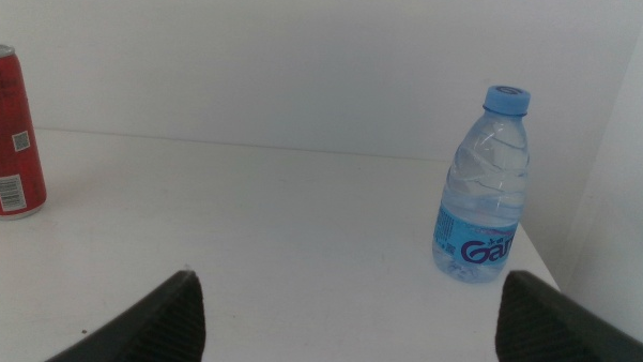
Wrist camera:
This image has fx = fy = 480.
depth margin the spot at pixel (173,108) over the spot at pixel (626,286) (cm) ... 9.3
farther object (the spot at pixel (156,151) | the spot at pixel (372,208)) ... spot at pixel (156,151)
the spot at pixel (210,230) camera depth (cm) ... 45.7
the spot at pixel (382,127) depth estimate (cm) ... 62.1
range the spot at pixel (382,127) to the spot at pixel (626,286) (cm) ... 32.4
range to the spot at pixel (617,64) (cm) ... 57.2
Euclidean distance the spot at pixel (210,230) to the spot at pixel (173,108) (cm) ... 23.0
